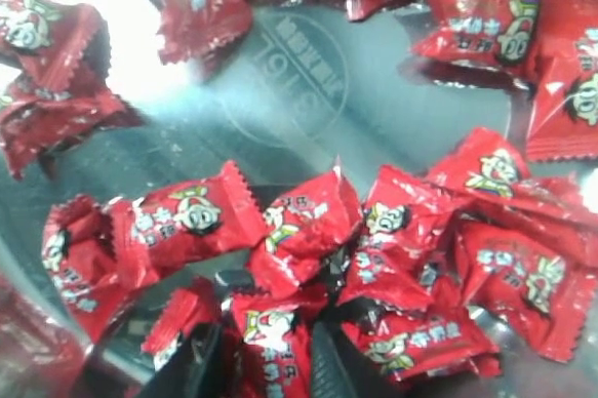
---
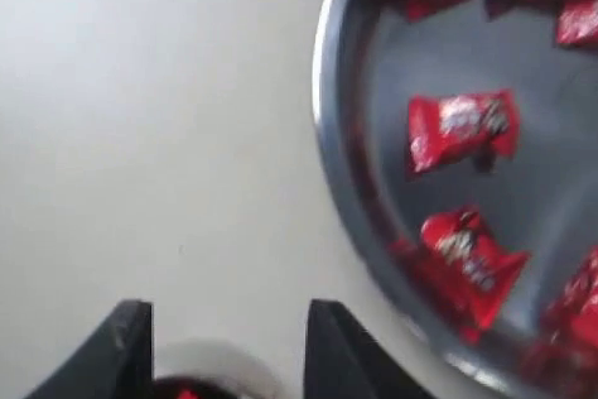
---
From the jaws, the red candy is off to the right as seen in the photo.
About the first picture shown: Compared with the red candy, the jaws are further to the left in the image.
